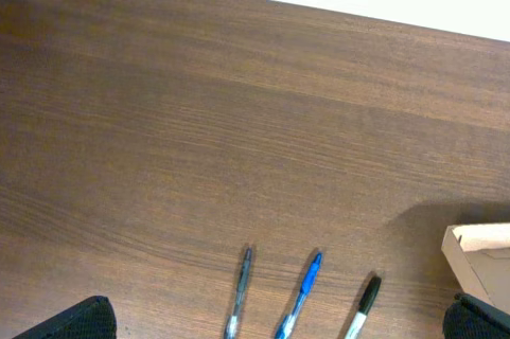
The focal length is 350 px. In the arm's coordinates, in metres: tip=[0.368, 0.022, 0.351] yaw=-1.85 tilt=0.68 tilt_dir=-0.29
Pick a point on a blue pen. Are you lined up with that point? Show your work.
Blue pen: at (284, 332)
Spot straight below the gripper: (280, 278)
Gap right in the image ~ 0.006 m
Gap up in the image ~ -0.065 m
Image right, in the arm's axes = (cos(yaw), sin(yaw)) = (cos(-1.85), sin(-1.85)) = (-0.276, -0.961)
Image up, in the arm's axes = (-sin(yaw), cos(yaw)) = (0.961, -0.276)
Move = gap right * image right + gap up * image up = 0.006 * (-0.276, -0.961) + (-0.065) * (0.961, -0.276) = (-0.064, 0.012) m
New position = tip + move = (0.368, 0.022) + (-0.064, 0.012) = (0.304, 0.034) m
Distance to move = sqrt((-0.064)**2 + 0.012**2) = 0.065 m
Lined up (within 0.02 m)? 0.065 >= 0.02, so no
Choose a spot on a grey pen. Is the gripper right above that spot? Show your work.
Grey pen: at (232, 322)
Spot straight below the gripper: (280, 278)
Gap right in the image ~ -0.059 m
Gap up in the image ~ -0.054 m
Image right, in the arm's axes = (cos(yaw), sin(yaw)) = (cos(-1.85), sin(-1.85)) = (-0.276, -0.961)
Image up, in the arm's axes = (-sin(yaw), cos(yaw)) = (0.961, -0.276)
Move = gap right * image right + gap up * image up = -0.059 * (-0.276, -0.961) + (-0.054) * (0.961, -0.276) = (-0.036, 0.072) m
New position = tip + move = (0.368, 0.022) + (-0.036, 0.072) = (0.332, 0.094) m
Distance to move = sqrt((-0.036)**2 + 0.072**2) = 0.080 m
Lined up (within 0.02 m)? 0.080 >= 0.02, so no
